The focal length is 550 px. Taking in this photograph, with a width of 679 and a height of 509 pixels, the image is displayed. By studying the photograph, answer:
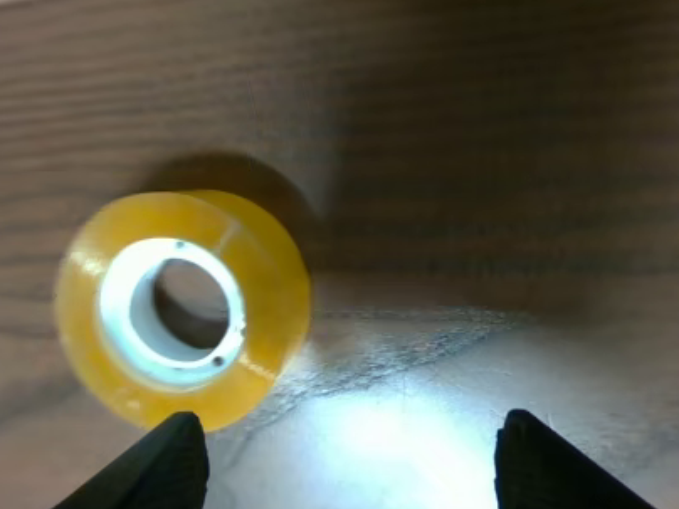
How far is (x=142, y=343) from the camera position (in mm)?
127

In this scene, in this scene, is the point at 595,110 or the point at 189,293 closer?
the point at 595,110

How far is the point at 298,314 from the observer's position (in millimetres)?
126

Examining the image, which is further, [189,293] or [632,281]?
[189,293]

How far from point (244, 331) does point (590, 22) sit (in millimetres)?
96

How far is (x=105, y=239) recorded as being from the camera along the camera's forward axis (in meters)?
0.12

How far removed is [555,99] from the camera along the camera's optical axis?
0.11 m

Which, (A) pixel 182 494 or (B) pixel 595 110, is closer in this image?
(A) pixel 182 494

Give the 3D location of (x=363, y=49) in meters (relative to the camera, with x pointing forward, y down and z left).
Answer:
(0.120, -0.045, -0.005)

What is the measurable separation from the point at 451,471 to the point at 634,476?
4.1cm

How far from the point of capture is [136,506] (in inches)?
2.65

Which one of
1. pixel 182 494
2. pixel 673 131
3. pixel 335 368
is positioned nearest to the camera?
pixel 182 494

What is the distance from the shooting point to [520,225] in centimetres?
11.8

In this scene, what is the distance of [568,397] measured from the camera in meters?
0.12

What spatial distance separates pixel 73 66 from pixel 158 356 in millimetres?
74

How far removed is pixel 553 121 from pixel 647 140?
0.02m

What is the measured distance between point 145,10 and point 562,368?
4.98 inches

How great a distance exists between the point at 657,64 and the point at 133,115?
0.383 feet

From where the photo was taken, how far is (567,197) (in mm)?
116

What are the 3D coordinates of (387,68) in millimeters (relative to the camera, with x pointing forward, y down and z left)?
(119, -41, -11)

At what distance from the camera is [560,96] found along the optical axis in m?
0.11

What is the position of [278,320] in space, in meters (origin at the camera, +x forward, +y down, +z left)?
(0.121, 0.015, 0.014)

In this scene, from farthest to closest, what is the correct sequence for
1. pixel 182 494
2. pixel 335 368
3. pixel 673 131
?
pixel 335 368
pixel 673 131
pixel 182 494
